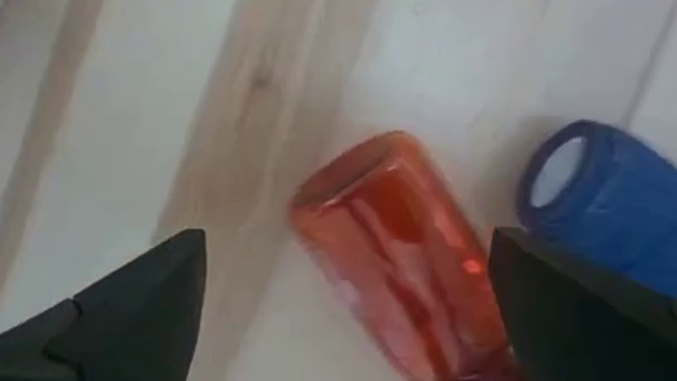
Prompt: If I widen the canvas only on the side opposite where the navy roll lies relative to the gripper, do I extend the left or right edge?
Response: left

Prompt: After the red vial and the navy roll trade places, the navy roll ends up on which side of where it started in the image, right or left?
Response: left

